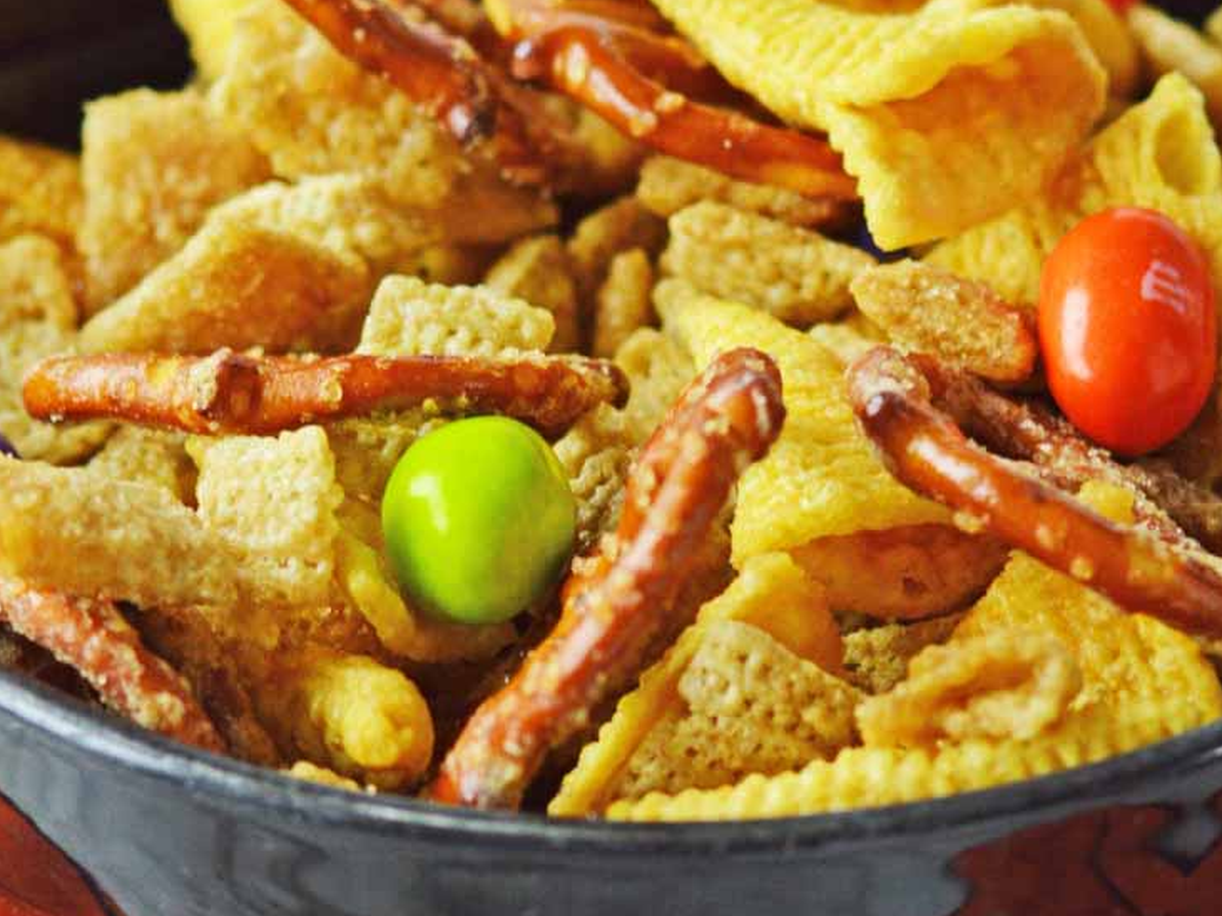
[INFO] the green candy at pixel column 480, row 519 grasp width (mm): 13
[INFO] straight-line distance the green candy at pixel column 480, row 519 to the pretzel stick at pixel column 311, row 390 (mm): 19
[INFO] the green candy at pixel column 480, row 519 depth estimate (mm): 342
